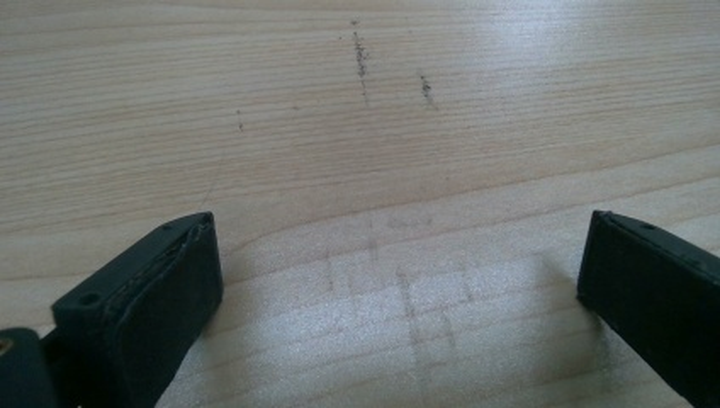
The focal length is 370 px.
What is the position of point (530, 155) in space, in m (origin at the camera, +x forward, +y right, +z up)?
(0.119, 0.055, 0.016)

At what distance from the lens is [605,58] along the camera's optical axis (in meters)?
0.137

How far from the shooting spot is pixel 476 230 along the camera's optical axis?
108mm

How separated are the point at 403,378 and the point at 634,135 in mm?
109

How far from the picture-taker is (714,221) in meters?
0.108

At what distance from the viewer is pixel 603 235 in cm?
7.4

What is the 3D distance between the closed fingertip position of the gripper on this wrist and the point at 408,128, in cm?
3.5

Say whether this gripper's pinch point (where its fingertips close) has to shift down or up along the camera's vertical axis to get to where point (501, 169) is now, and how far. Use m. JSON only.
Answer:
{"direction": "up", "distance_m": 0.019}

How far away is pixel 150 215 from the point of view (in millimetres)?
111

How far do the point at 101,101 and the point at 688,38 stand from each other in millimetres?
220

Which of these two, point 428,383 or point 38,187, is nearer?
point 428,383

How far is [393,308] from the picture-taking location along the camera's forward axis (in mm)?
98

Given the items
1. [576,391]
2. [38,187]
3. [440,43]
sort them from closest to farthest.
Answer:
1. [576,391]
2. [38,187]
3. [440,43]

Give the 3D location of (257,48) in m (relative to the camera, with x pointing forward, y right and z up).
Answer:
(0.141, -0.040, 0.060)

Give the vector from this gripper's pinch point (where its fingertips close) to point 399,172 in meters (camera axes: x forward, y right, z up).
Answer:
(0.003, 0.003, 0.017)

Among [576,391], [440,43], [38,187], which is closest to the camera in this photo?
[576,391]

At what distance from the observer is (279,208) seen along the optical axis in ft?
0.366

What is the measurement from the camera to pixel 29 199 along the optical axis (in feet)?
0.372

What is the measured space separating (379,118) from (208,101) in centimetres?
6.1

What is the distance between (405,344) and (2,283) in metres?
0.112

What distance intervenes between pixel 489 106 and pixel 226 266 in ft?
0.329

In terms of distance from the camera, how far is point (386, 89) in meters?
0.132

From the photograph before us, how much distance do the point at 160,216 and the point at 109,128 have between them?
42 millimetres

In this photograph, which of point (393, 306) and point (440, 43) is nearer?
point (393, 306)

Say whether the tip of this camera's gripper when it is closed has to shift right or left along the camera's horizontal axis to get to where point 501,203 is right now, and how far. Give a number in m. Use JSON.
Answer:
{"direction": "right", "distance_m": 0.033}

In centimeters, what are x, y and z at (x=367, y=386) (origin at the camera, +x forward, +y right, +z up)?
(9.0, 0.2, -4.5)

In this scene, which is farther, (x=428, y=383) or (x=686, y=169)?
(x=686, y=169)
